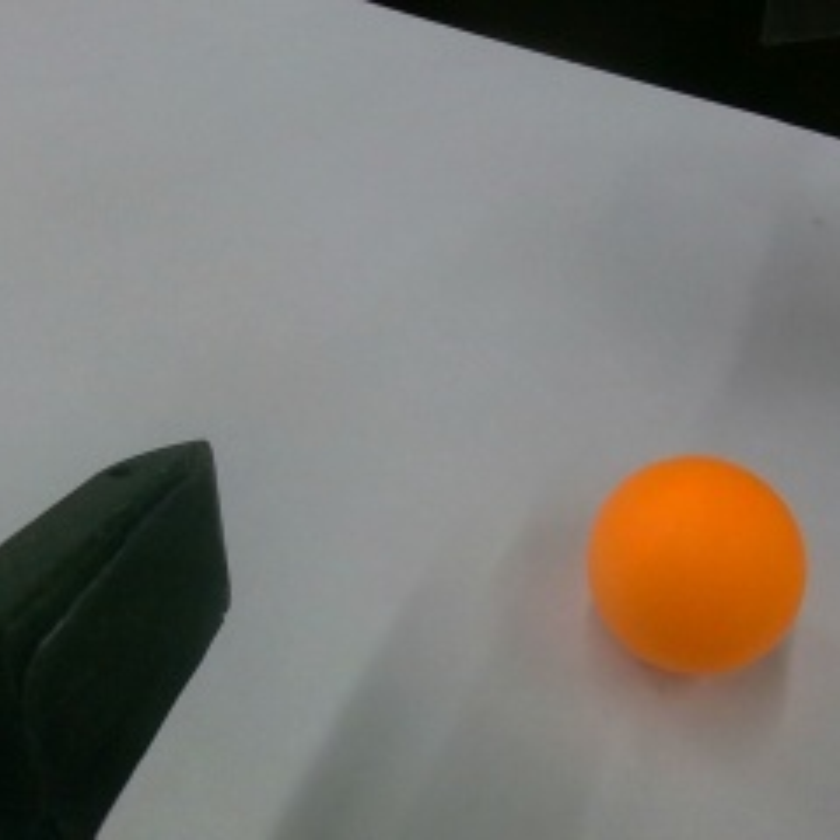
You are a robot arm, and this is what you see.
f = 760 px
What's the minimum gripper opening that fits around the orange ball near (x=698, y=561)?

3.8 cm.

